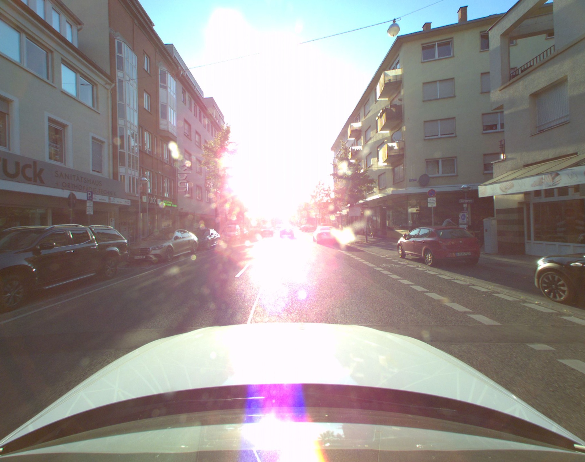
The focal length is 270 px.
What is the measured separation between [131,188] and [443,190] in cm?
2180

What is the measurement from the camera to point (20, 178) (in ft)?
27.3

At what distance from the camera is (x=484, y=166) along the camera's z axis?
68.1 feet

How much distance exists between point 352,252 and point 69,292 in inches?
462

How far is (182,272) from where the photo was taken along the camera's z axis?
30.0ft

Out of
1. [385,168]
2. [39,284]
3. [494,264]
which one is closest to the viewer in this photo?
[39,284]

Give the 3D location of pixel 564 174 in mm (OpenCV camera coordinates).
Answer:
(8377, -1735, 8686)

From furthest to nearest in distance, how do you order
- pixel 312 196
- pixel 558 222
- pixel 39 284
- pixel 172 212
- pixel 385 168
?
pixel 312 196, pixel 385 168, pixel 172 212, pixel 558 222, pixel 39 284

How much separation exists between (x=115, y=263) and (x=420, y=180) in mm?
21365

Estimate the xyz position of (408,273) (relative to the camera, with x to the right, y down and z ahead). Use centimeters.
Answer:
(355, 128, 849)

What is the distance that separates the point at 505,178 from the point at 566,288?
31.0 ft

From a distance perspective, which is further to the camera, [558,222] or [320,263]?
[558,222]

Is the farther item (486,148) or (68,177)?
(486,148)

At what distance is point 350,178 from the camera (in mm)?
22656

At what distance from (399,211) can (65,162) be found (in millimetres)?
27740

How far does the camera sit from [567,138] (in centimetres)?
981

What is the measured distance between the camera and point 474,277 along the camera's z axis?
26.1ft

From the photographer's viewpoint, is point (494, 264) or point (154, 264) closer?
point (494, 264)

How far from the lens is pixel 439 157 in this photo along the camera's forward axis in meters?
21.6

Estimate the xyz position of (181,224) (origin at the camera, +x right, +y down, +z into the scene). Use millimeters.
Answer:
(-10900, -616, 25431)

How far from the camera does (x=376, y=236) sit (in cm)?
2897

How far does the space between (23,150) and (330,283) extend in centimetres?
1241

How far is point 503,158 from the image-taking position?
12576mm
